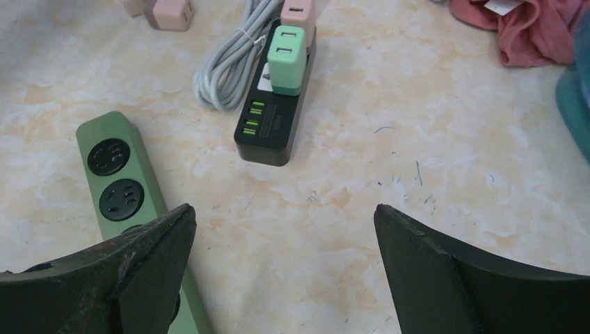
Input: What distance separates point 148,269 from the camera (centimeters)? Digits only.
Output: 9.9
Input: Please report the distance between the lens and point 141,214. Give it in centimeters. Digits only.
Output: 24.0
Input: Quick one: depth of point 286,294 (centimeters)? Digits only.
Output: 23.9
Input: What's the camera depth reading for point 190,131 (centimeters)? Digits only.
Output: 30.4
Input: If I'm looking through this camera, how far away is point 414,257 (centimeters)? Digits only.
Output: 10.3
Input: whats closer to the camera point 225,223 or point 517,62
Output: point 225,223
